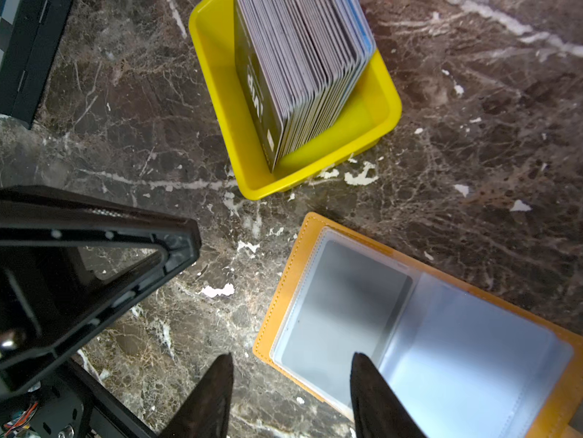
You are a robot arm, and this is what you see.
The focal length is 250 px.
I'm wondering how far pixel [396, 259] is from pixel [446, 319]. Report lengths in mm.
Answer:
The 3D distance between pixel [446, 319] and pixel [396, 259] comes to 39 mm.
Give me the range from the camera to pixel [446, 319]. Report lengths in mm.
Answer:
The camera is separated from pixel [446, 319] by 133 mm.
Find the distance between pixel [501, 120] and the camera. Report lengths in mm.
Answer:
From the look of it, pixel [501, 120] is 138 mm from the camera.
